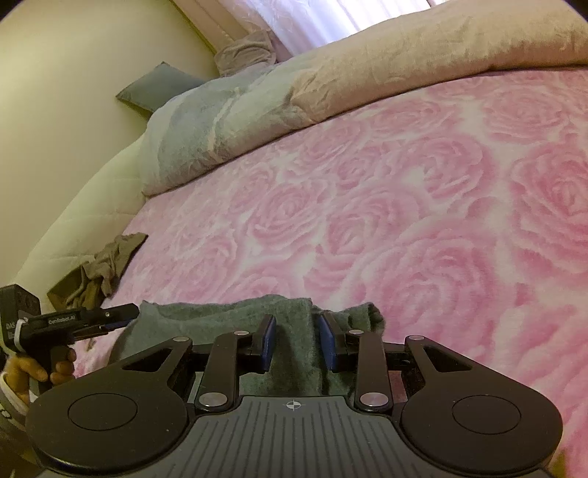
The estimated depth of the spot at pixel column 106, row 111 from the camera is 102.1 centimeters.
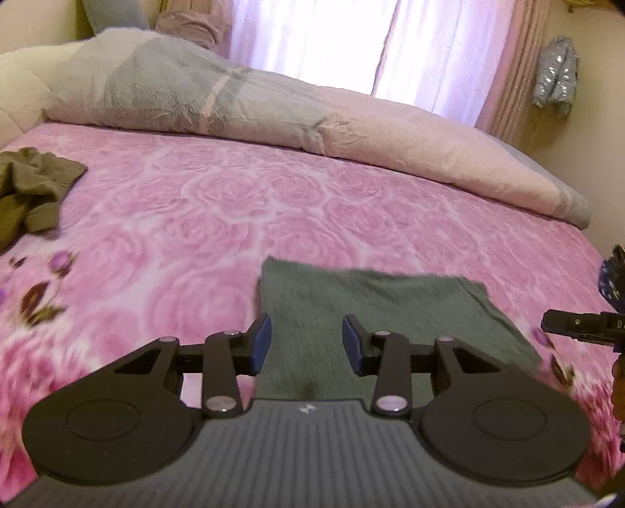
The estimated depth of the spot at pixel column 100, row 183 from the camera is 37.4 centimeters.
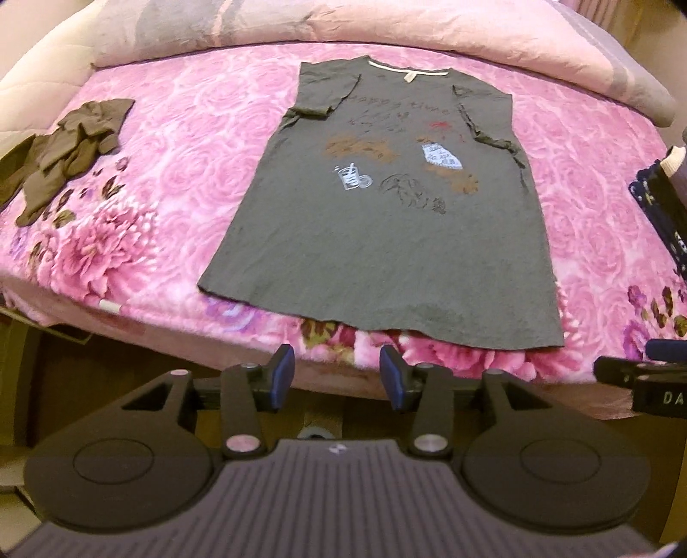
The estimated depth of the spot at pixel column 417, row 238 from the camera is 41.6 centimeters.
